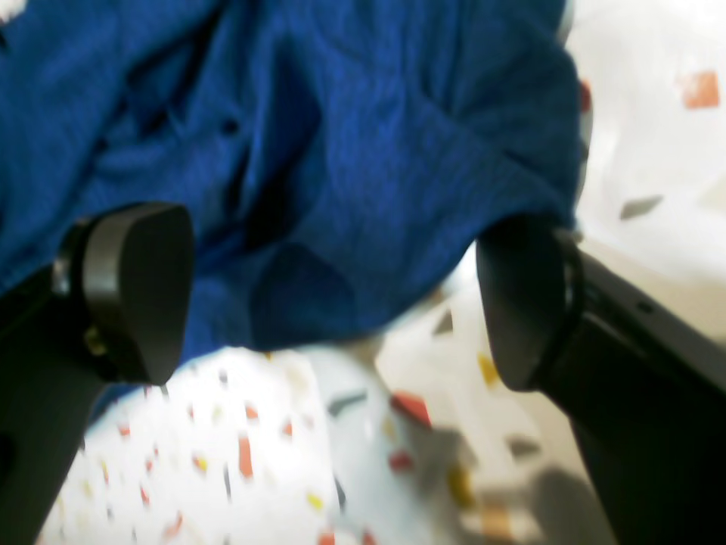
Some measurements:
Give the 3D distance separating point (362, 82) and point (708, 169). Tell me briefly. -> That's roughly 7.6 centimeters.
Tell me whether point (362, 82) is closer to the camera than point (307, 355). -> yes
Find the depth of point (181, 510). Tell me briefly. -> Around 19.6 centimeters.
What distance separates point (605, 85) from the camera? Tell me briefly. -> Estimated at 9.8 centimeters.
